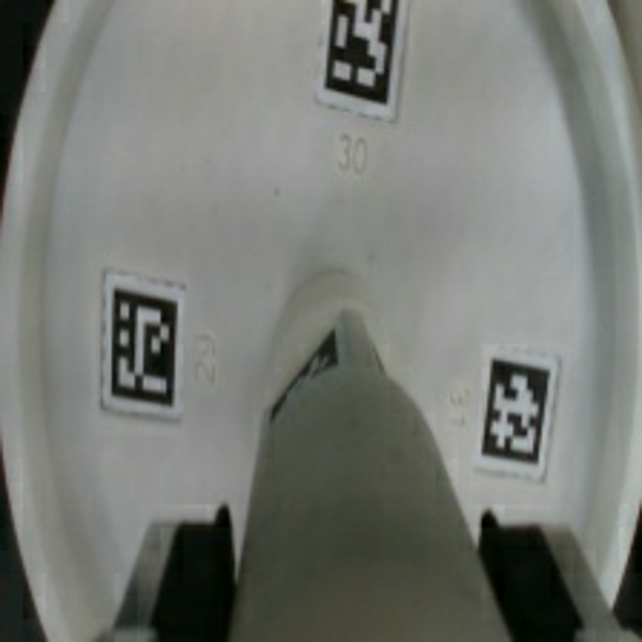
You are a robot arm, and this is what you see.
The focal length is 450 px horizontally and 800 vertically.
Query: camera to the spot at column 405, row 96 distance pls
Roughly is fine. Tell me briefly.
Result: It's roughly 14 centimetres from the lens.
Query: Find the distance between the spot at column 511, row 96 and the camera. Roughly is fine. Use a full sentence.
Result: The camera is 14 centimetres from the spot at column 511, row 96.
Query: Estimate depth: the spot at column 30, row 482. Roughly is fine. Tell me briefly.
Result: 15 centimetres or so.
